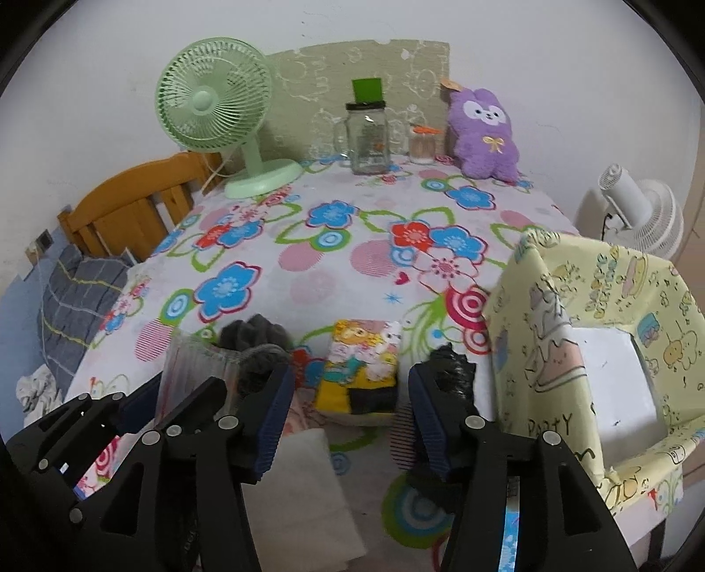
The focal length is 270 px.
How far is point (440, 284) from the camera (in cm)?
25.7
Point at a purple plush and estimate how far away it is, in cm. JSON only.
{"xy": [485, 149], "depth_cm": 39.7}
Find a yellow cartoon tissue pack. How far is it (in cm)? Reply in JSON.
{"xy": [356, 392], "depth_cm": 16.3}
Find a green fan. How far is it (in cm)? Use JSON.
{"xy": [214, 92], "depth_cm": 28.1}
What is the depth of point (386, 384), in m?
0.164
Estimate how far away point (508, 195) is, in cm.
38.5
